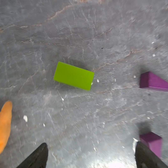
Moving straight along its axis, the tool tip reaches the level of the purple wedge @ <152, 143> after 5.1 centimeters.
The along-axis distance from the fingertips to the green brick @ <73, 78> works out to 9.2 centimeters.
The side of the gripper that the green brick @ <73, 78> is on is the left.
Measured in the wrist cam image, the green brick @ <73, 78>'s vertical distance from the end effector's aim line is 3.0 centimeters up.
